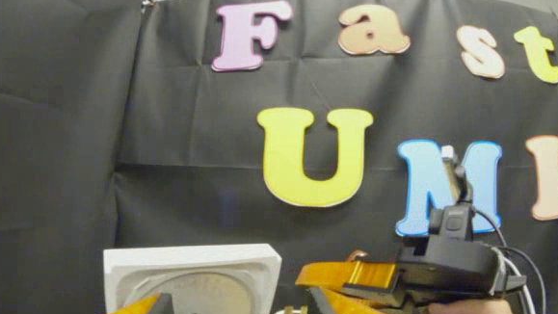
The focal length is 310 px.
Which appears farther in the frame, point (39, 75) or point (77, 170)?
point (77, 170)

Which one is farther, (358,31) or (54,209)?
(358,31)

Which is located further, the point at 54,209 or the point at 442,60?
the point at 442,60

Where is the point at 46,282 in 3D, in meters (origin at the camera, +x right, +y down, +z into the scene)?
(-0.636, 0.408, 0.610)

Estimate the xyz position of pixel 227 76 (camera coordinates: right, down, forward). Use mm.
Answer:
(-173, -322, 1034)

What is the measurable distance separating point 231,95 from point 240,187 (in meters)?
0.354

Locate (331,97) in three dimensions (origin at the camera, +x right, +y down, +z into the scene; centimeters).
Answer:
(17.2, -21.6, 96.9)

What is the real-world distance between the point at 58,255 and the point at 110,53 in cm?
81.6

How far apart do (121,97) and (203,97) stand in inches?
12.61

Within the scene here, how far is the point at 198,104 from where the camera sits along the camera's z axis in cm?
101.2

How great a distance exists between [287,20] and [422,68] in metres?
0.535

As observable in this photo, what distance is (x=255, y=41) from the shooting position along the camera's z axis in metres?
1.069

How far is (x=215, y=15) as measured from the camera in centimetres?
111.0

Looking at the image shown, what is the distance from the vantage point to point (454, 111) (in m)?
0.871

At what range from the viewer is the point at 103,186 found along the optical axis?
90.0 centimetres

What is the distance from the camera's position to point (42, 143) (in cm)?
66.8

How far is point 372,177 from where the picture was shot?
2.903 ft

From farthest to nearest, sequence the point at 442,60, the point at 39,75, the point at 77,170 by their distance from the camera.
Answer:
the point at 442,60
the point at 77,170
the point at 39,75

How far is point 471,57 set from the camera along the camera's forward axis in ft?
2.900

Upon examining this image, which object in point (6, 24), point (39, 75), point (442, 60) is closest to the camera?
point (6, 24)

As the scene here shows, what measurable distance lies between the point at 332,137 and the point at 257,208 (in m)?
0.337

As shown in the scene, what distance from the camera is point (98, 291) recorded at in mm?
800

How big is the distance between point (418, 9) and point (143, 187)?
1263 mm
